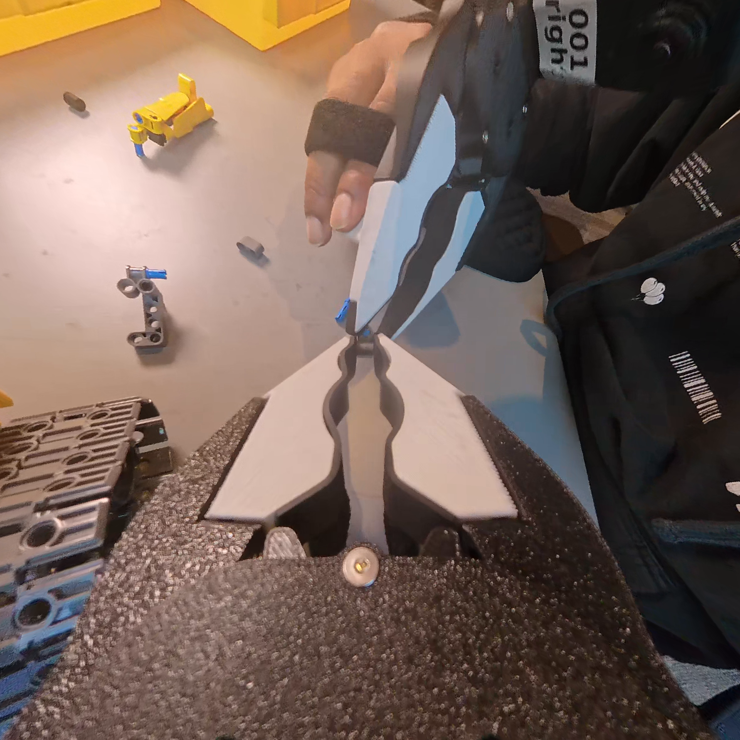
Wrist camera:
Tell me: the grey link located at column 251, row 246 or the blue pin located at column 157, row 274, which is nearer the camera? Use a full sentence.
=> Of the two, the grey link located at column 251, row 246 and the blue pin located at column 157, row 274, the one nearest the camera is the blue pin.
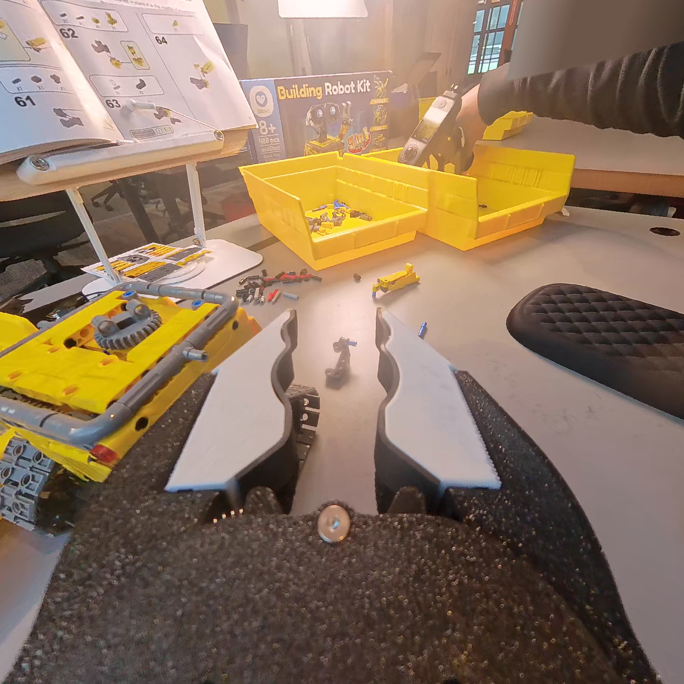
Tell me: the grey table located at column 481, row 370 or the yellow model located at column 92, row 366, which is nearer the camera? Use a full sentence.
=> Of the two, the grey table located at column 481, row 370 and the yellow model located at column 92, row 366, the one nearest the camera is the yellow model.
